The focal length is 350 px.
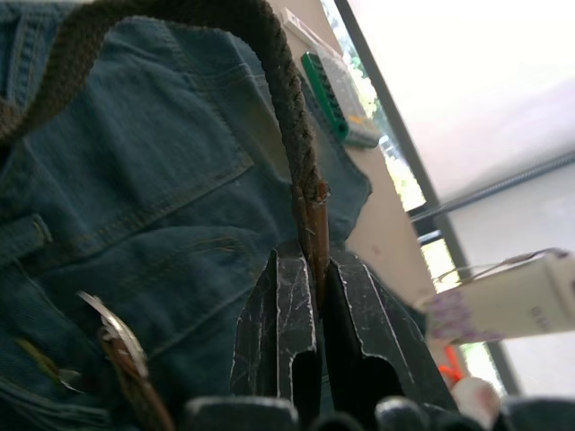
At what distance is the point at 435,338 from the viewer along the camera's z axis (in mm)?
432

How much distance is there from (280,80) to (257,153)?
0.833ft

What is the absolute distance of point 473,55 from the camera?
27.95 inches

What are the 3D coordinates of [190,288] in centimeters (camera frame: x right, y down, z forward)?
(-5.8, 4.3, 20.8)

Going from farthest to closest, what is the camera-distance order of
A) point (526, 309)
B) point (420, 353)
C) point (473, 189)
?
point (473, 189), point (526, 309), point (420, 353)

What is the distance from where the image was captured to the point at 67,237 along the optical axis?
0.165m

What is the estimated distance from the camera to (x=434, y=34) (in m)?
0.745

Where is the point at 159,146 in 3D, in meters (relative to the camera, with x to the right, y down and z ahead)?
(-0.088, -0.047, 0.241)

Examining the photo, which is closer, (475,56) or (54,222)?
(54,222)

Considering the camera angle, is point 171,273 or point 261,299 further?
point 171,273

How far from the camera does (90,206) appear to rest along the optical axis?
0.602 ft

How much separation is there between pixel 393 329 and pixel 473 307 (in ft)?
1.318

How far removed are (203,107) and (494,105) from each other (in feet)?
2.074

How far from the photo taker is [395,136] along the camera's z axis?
30.47 inches

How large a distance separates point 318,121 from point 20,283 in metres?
0.390

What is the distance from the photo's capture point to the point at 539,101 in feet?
2.161

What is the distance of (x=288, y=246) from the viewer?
0.084 meters

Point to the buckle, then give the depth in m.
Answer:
[112,328], 0.158 m
